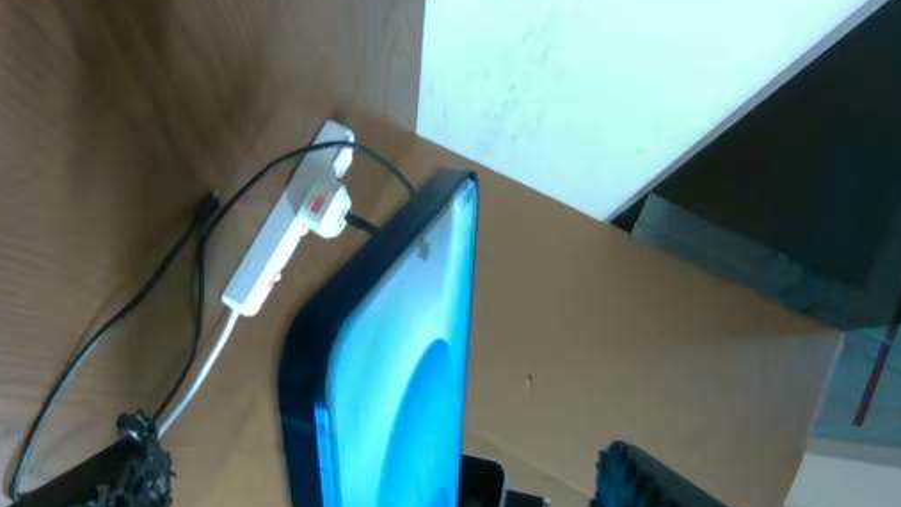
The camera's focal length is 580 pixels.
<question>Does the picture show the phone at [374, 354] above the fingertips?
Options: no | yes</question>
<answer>yes</answer>
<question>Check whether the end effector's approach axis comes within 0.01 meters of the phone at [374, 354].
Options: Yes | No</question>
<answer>No</answer>
